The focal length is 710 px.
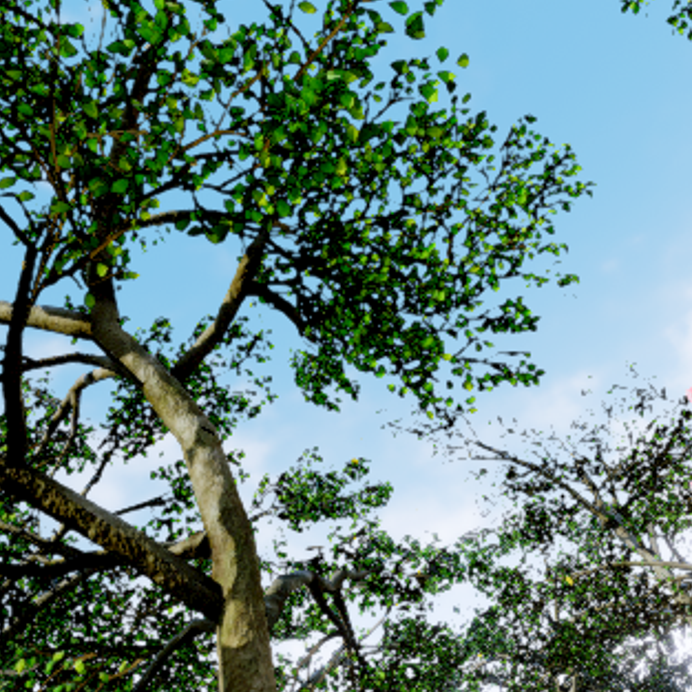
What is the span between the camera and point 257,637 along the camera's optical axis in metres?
5.44

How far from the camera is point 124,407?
1357 centimetres

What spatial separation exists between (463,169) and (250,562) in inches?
213

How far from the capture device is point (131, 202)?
16.5ft

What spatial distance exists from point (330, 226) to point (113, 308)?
2.69 metres

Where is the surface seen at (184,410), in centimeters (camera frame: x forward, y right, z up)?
(689, -160, -62)

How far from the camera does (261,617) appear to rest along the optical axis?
18.6ft

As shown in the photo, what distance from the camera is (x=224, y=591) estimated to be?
574cm

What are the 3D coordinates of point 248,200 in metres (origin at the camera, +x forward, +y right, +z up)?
(4.82, -0.68, 1.00)

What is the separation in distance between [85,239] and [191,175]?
5.04 feet

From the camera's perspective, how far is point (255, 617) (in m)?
5.57

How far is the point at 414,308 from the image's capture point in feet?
29.9

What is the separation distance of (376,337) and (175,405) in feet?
8.09

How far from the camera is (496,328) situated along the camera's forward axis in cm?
888

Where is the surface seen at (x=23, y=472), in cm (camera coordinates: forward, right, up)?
(579, -267, -103)

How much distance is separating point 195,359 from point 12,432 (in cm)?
207

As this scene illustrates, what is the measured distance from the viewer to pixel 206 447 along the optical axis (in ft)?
21.8
